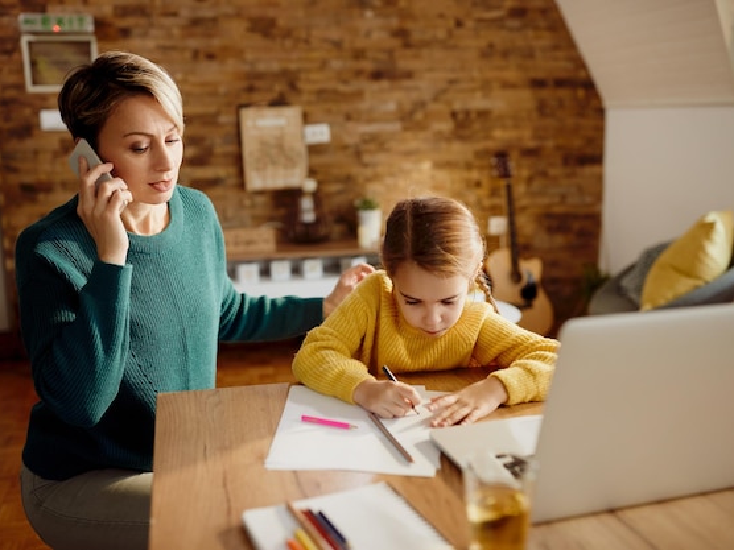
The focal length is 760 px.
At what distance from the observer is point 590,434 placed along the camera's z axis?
81cm

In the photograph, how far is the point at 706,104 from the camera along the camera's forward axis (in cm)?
372

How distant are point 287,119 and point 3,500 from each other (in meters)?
2.37

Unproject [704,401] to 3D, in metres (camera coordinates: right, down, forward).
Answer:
(0.37, 0.14, 0.84)

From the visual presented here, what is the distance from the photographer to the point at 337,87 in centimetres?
418

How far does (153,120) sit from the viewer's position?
4.41 ft

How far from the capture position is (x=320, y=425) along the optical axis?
1.11 metres

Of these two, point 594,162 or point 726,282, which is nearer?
point 726,282

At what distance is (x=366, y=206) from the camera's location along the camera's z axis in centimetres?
409

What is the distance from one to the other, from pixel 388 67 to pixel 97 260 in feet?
10.6

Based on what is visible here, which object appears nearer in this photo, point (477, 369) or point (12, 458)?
point (477, 369)

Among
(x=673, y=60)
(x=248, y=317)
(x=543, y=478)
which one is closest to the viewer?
(x=543, y=478)

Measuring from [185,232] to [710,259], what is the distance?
245cm

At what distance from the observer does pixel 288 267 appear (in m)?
3.97

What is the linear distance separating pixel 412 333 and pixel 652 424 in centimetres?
59

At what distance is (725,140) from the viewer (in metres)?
3.61

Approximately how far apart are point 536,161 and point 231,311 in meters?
3.19

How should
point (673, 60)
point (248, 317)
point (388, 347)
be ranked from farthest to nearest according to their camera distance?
point (673, 60), point (248, 317), point (388, 347)

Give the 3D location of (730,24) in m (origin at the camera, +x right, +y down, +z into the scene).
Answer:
(1.58, -1.09, 3.31)

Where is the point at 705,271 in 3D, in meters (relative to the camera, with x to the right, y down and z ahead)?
(1.42, -0.02, 3.18)

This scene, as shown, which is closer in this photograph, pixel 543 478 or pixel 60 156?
pixel 543 478

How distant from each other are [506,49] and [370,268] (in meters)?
3.10

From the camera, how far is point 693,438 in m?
0.87
